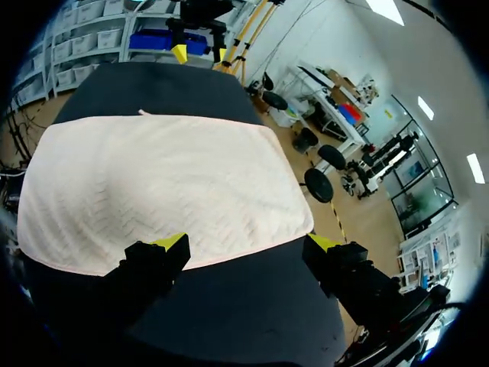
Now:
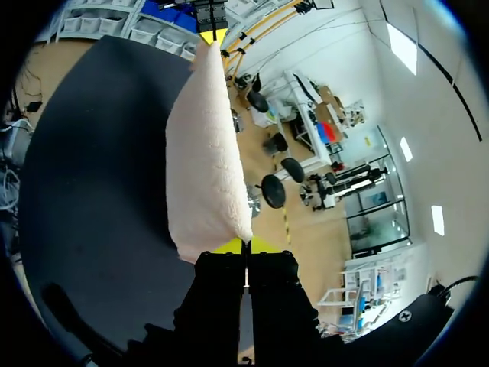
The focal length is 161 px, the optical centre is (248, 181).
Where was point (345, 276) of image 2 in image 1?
[403, 259]
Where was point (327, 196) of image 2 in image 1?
[369, 179]
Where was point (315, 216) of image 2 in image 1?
[362, 205]
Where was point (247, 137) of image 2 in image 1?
hidden
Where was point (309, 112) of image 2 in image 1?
[327, 97]
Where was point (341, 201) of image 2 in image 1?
[383, 182]
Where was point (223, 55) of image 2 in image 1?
[225, 66]
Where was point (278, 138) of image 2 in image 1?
[305, 133]
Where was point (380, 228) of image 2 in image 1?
[425, 200]
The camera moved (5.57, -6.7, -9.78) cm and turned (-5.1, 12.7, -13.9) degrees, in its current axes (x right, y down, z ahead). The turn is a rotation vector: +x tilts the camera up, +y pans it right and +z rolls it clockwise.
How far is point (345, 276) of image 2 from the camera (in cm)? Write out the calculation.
Match in image 1: (403, 259)
Lens distortion: too large to triangulate
Depth ≈ 282.4 cm
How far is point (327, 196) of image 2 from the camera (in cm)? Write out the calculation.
Match in image 1: (369, 179)
Lens distortion: too large to triangulate
Depth ≈ 259.2 cm
